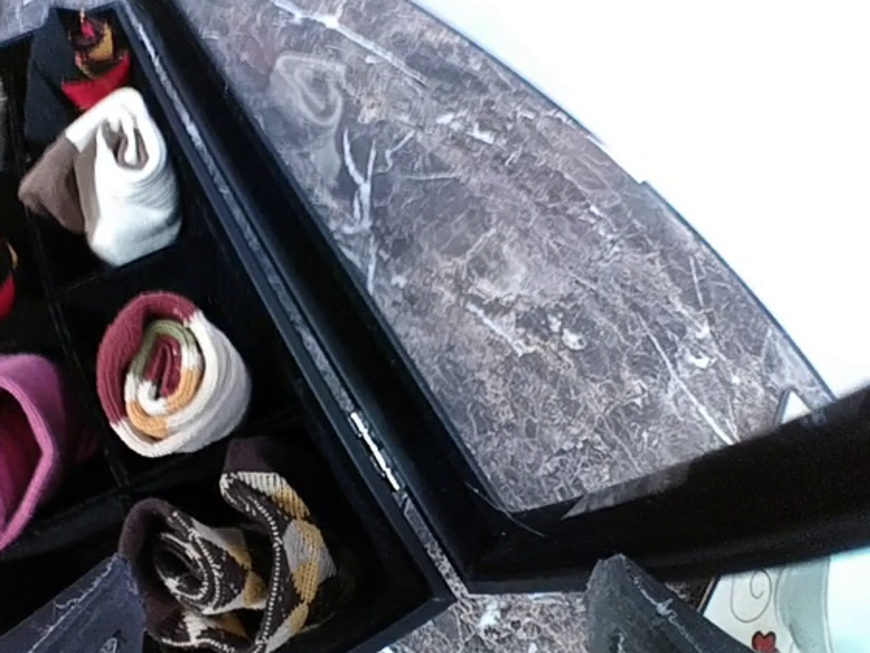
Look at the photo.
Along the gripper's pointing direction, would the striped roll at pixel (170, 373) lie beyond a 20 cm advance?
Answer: no
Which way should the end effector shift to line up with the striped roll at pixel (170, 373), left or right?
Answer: left
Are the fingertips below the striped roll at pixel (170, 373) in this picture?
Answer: yes
